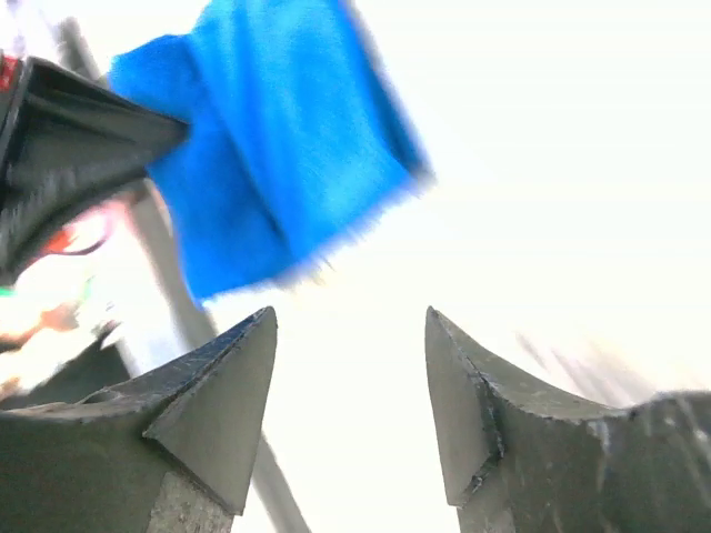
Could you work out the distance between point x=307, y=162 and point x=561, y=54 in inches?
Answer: roughly 4.6 inches
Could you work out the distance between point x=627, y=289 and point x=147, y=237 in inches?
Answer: roughly 20.1 inches
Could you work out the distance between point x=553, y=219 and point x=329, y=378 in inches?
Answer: roughly 7.5 inches
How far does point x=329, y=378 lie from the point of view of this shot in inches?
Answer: Somewhere near 11.2 inches.
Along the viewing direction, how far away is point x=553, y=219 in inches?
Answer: Somewhere near 5.3 inches.
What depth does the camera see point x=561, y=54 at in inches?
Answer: Point x=561, y=54 sits about 4.6 inches away.
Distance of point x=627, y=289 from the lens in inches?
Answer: Somewhere near 4.9 inches.
